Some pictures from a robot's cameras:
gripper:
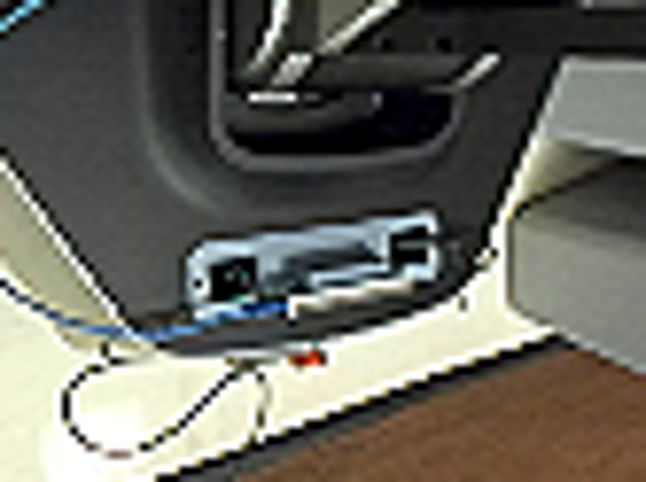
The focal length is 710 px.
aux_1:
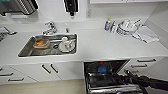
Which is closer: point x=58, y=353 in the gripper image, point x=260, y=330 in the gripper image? point x=260, y=330 in the gripper image
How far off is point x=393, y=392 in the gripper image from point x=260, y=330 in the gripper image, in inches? 29.4 in
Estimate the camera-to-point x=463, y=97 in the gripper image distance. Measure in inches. 21.3 in
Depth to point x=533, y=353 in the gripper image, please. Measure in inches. 54.2 in
